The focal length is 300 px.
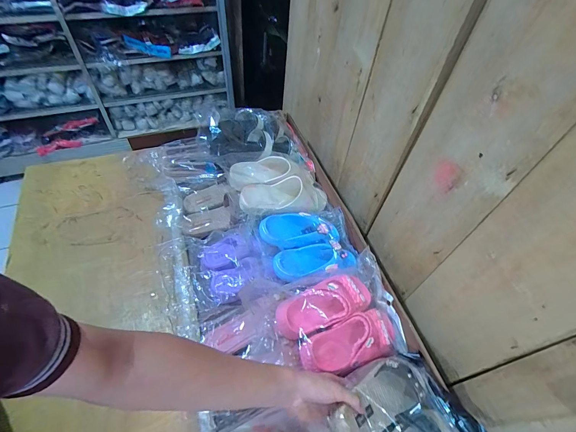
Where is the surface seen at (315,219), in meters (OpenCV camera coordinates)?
(0.069, 0.009, 0.747)

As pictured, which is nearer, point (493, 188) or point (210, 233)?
point (493, 188)

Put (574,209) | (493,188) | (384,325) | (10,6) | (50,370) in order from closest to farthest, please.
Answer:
(50,370), (574,209), (493,188), (384,325), (10,6)

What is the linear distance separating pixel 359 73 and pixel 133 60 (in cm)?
126.7

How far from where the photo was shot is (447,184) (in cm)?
56.0

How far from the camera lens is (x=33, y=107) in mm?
1520

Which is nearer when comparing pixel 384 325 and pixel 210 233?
pixel 384 325

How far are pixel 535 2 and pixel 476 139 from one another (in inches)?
7.14

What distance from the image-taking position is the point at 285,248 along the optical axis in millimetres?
718

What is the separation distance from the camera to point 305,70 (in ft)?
3.583

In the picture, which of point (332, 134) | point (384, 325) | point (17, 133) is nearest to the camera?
point (384, 325)

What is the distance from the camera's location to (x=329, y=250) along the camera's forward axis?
73.7cm

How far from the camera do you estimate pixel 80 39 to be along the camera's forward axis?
135.7 centimetres

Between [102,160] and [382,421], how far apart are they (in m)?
0.929

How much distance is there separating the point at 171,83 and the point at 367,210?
1402 mm

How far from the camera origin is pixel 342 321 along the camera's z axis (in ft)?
1.887

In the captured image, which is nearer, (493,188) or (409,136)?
(493,188)

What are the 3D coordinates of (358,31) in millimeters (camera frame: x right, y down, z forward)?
(172, -448, 733)

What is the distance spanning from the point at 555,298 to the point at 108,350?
1.891 feet

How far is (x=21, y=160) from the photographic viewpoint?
1.652 meters

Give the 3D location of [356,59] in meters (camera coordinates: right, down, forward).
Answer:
(0.172, -0.393, 0.757)

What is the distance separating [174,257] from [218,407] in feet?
1.248

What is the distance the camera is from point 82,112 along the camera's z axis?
161.7 centimetres
